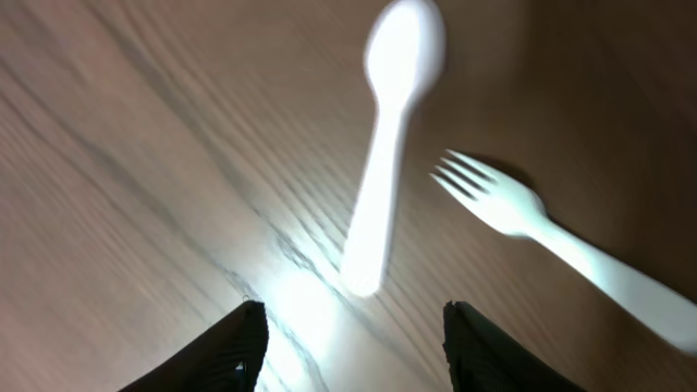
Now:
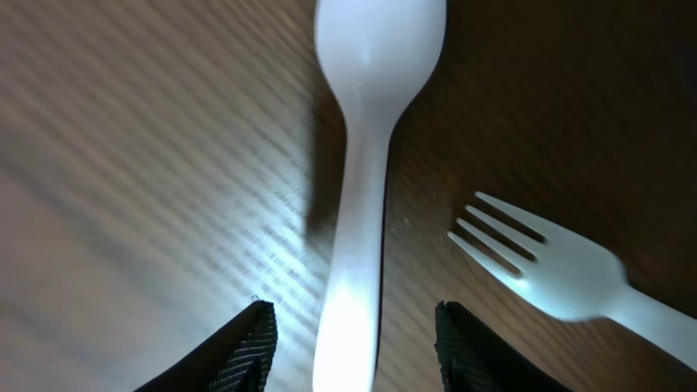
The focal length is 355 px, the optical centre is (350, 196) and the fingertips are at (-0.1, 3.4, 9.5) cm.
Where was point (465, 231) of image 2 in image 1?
[442, 173]
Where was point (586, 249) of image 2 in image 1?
[519, 189]
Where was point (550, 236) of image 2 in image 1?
[498, 179]
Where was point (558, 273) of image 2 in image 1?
[501, 202]
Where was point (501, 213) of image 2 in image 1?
[466, 164]
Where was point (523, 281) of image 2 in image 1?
[478, 204]
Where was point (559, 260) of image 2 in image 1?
[502, 195]
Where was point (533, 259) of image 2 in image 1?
[485, 192]
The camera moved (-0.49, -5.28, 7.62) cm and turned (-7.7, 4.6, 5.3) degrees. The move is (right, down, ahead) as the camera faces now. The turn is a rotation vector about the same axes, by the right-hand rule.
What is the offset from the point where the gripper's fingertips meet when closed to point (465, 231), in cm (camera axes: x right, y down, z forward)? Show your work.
Match in image 1: (442, 173)
Lens distortion: small
Without the rotation = (442, 173) rotated by (7.7, -4.6, -5.3) degrees = (409, 118)
Shift in y = 118 − 231 = -113 px
Pixels from centre = 118 − 196 = -78 px
Depth = (focal length × move down − pixels from centre × move ahead) / shift = (355 × (-5.28) − (-78) × 7.62) / (-113) = (-1874.4 − (-594.36)) / (-113) = -1280.04 / (-113) = 11.3 cm
Right of the camera = (x − centre x) × depth / focal length = (465 − 350) × 11.3 / 355 = 3.7 cm
Down from the camera = (y − centre y) × depth / focal length = (231 − 196) × 11.3 / 355 = 1.1 cm
From the fingertips = (right, down, depth) − fingertips = (3.7, 1.1, 11.3) − (-0.1, 3.4, 9.5) = (3.8, -2.3, 1.8) cm
Between the fingers? no
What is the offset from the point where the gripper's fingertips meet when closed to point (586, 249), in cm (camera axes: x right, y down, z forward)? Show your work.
Match in image 1: (519, 189)
Lens distortion: small
Without the rotation = (519, 189) rotated by (7.7, -4.6, -5.3) degrees = (484, 128)
Shift in y = 128 − 249 = -121 px
Pixels from centre = 128 − 196 = -68 px
Depth = (focal length × move down − pixels from centre × move ahead) / shift = (355 × (-5.28) − (-68) × 7.62) / (-121) = (-1874.4 − (-518.16)) / (-121) = -1356.24 / (-121) = 11.2 cm
Right of the camera = (x − centre x) × depth / focal length = (586 − 350) × 11.2 / 355 = 7.4 cm
Down from the camera = (y − centre y) × depth / focal length = (249 − 196) × 11.2 / 355 = 1.7 cm
From the fingertips = (right, down, depth) − fingertips = (7.4, 1.7, 11.2) − (-0.1, 3.4, 9.5) = (7.5, -1.7, 1.7) cm
Between the fingers? no
